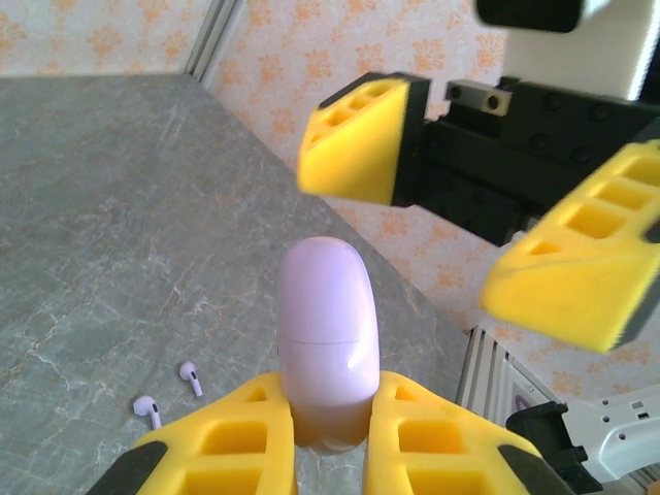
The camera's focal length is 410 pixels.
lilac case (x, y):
<328, 320>
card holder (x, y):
Not in the image
